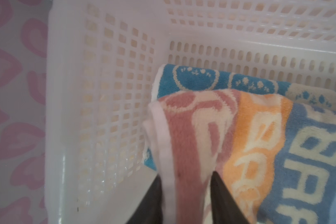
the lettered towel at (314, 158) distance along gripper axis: 32 mm
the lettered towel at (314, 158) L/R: right
